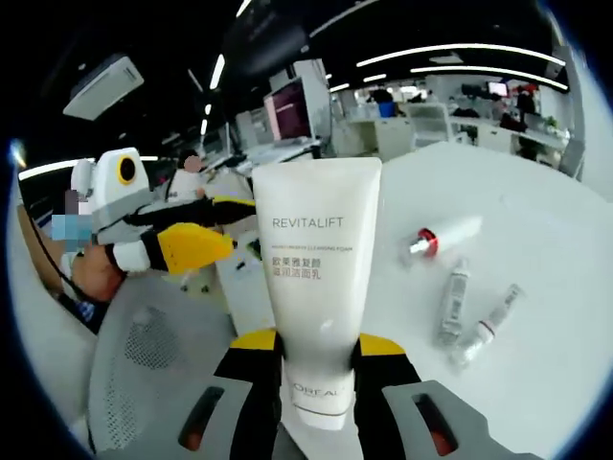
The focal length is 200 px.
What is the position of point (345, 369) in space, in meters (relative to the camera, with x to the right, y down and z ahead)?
(0.014, 0.070, 0.094)

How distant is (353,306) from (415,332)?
0.162m

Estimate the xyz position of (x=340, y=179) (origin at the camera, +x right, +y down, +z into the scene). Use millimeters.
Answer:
(8, -23, 75)

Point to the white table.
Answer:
(546, 315)

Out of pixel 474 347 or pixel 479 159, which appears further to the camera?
pixel 479 159

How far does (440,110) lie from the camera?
124.2cm

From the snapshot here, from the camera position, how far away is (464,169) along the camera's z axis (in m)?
0.510

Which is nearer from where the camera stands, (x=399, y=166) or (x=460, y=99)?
(x=399, y=166)

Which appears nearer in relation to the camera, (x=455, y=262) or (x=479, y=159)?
(x=455, y=262)

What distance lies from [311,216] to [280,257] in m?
0.022

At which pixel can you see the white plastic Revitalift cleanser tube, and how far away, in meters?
(317, 279), 0.083 meters

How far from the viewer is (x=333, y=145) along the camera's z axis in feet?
11.673

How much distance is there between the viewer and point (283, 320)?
0.296 ft

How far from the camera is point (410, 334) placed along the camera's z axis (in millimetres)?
193

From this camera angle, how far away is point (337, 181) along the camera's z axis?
0.076 meters

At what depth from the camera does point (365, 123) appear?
10.241 ft

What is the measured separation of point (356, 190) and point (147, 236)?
5.11 inches

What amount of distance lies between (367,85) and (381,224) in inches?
194.17

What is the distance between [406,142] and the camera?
225.4cm
